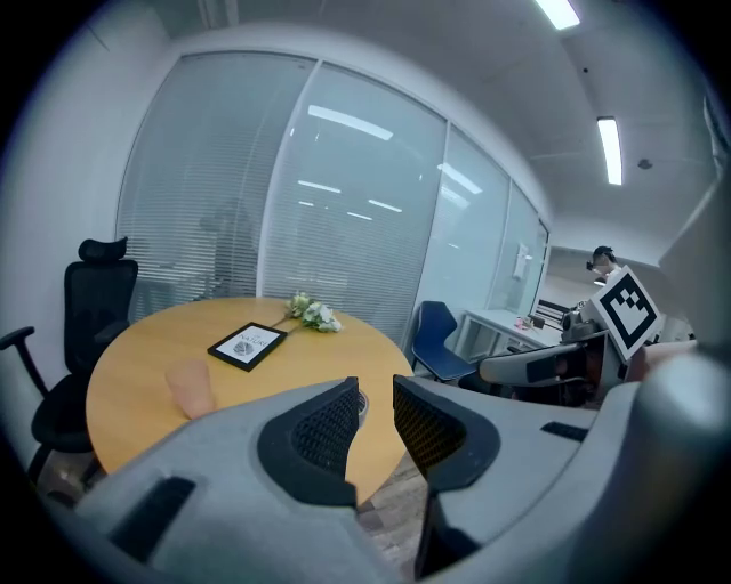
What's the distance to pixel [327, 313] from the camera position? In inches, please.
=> 26.4 in or so.
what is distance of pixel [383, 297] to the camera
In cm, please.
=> It's 122.5 cm away.
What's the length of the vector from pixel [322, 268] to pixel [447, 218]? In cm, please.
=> About 104.4 cm apart.
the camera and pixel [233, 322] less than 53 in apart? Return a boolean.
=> true
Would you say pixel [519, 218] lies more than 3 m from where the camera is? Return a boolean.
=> false
